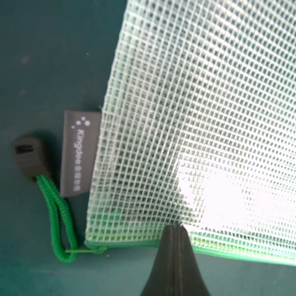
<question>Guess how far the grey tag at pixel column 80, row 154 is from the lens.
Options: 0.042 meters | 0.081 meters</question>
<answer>0.081 meters</answer>
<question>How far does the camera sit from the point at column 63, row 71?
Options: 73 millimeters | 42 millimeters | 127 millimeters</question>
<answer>73 millimeters</answer>
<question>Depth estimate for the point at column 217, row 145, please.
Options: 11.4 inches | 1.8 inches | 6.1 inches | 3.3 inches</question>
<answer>3.3 inches</answer>
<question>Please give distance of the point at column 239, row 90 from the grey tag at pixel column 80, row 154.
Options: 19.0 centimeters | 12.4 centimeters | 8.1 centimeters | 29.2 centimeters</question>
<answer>8.1 centimeters</answer>
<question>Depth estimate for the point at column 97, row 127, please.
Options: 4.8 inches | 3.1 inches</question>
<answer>3.1 inches</answer>
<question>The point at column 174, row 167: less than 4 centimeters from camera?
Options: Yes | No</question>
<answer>No</answer>
